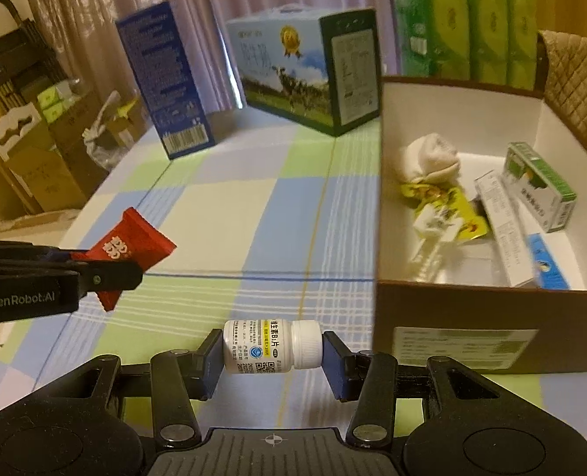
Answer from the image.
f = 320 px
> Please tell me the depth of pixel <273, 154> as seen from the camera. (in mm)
515
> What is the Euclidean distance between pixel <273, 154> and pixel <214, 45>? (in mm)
1109
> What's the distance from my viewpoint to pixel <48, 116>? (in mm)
1102
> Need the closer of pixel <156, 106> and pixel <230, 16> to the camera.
pixel <156, 106>
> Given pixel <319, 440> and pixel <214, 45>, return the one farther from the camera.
pixel <214, 45>
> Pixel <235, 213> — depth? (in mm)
425
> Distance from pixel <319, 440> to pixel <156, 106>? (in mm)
560
